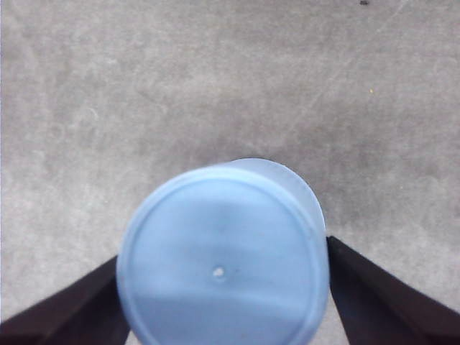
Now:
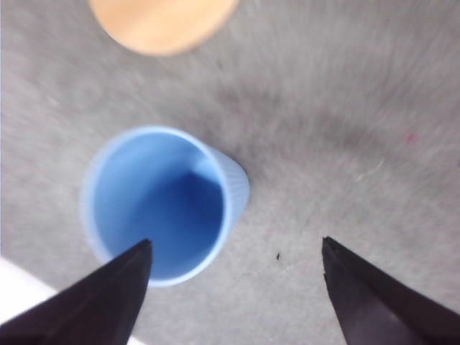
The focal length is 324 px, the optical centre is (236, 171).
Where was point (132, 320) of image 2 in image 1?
on the gripper
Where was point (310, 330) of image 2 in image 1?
out of view
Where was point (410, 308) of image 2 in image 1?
on the gripper
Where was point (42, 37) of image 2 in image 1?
out of view
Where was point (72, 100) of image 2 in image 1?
out of view
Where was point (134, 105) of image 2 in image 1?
out of view
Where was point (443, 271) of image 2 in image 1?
out of view
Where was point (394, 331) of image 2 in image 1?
on the gripper
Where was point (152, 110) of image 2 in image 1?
out of view
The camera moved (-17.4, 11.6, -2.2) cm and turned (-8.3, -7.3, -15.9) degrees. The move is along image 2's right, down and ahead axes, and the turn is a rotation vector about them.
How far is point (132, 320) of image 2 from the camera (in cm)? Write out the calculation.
In image 1: it moves with the camera, so can't triangulate
Estimated depth: about 10.6 cm
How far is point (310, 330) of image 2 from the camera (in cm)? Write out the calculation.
In image 1: out of view, so can't triangulate
Estimated depth: about 25.6 cm
